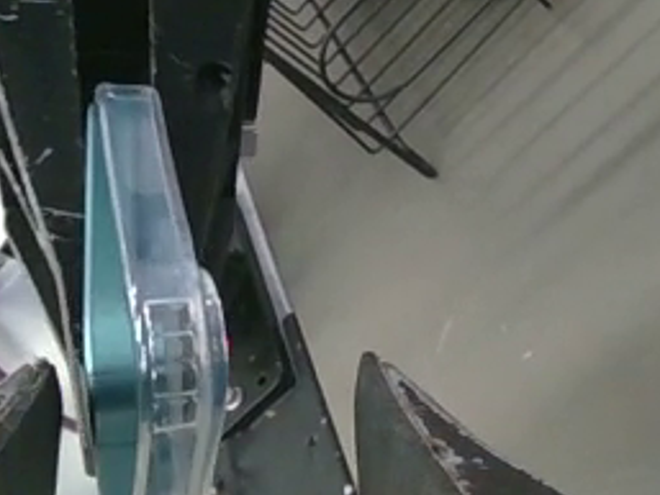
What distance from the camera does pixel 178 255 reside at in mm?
144

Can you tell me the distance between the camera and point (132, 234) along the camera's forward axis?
0.14 metres

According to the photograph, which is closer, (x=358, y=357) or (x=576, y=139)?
(x=576, y=139)

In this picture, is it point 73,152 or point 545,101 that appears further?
point 545,101

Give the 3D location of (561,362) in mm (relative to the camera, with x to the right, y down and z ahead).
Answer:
(93, 47, 419)

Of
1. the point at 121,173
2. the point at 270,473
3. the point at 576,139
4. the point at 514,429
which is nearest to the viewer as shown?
the point at 121,173

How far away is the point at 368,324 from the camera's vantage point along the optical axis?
514mm

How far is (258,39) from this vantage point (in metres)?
0.21

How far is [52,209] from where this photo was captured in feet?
0.65

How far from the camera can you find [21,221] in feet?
0.79

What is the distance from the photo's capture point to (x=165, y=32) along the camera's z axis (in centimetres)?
19.5

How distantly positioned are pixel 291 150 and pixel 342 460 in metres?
0.24

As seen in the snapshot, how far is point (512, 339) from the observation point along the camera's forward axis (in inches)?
17.46

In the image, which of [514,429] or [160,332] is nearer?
[160,332]

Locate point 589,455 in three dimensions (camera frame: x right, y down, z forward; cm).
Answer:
(9.7, 7.8, 38.9)

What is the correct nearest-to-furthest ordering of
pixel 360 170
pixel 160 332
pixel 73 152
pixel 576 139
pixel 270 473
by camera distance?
pixel 160 332 → pixel 73 152 → pixel 576 139 → pixel 270 473 → pixel 360 170

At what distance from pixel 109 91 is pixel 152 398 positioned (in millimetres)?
65

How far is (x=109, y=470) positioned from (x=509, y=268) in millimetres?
336

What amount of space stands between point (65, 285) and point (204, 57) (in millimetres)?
54

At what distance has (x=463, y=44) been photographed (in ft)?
1.87

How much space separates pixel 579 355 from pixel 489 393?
0.04 metres

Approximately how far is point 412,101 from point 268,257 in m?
0.13

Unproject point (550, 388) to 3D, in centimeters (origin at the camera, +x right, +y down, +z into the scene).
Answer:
(8.8, 5.7, 41.6)
